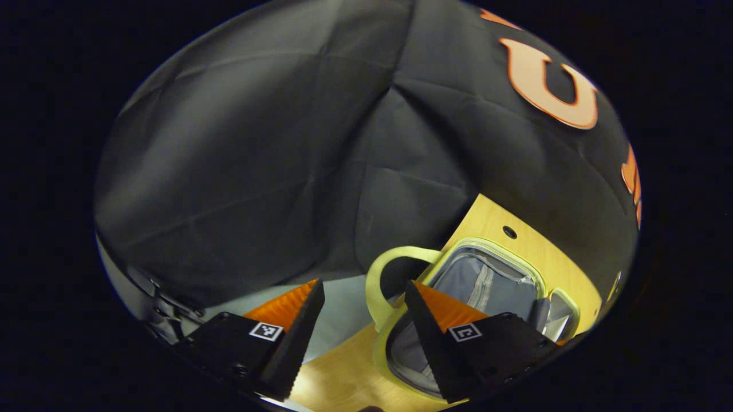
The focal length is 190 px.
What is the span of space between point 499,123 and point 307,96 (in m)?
0.51

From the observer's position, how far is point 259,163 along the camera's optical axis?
39.3 cm

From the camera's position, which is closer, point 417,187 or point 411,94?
point 411,94

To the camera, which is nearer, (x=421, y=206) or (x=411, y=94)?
(x=411, y=94)

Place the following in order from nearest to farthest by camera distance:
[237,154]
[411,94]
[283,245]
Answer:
[237,154], [411,94], [283,245]

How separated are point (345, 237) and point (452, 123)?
26.35 inches

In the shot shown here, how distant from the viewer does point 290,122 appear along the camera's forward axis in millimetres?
376

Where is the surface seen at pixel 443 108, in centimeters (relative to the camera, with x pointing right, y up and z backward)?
(23.5, 35.2, -44.2)

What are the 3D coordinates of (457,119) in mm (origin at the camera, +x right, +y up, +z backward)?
(273, 309, -440)

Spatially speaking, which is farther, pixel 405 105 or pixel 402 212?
pixel 402 212

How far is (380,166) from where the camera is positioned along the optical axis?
642 millimetres

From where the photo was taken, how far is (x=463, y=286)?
229mm

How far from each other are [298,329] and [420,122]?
2.076 feet

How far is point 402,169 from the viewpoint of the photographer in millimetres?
632

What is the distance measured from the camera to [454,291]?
0.728 feet

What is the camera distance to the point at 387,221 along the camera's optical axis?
0.74m

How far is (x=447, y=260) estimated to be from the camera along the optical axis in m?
0.24

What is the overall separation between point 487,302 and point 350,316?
0.84 metres

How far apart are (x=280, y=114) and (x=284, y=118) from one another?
0.048ft

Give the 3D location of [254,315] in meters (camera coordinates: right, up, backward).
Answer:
(-0.063, -0.067, -0.072)

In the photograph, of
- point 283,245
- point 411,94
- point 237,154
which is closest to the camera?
point 237,154

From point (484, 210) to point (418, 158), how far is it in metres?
0.29

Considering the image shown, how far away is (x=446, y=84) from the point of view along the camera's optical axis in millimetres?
379
